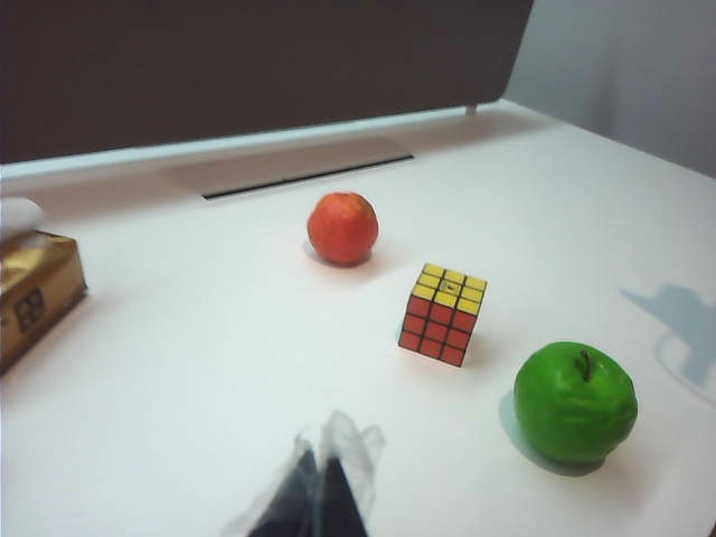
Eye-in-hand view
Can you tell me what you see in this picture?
I see a white surface with a red-orange fruit, a puzzle cube, a green apple and part of a gold package at the left, with a dark panel behind them.

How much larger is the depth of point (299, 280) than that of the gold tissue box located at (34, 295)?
~5.3 inches

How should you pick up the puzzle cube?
Grip two opposite sides gently, without twisting it.

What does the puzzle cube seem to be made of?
Plastic, by the look of it.

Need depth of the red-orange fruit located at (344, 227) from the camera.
~19.7 inches

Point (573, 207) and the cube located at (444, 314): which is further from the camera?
Point (573, 207)

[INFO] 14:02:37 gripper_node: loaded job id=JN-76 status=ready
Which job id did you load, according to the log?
JN-76

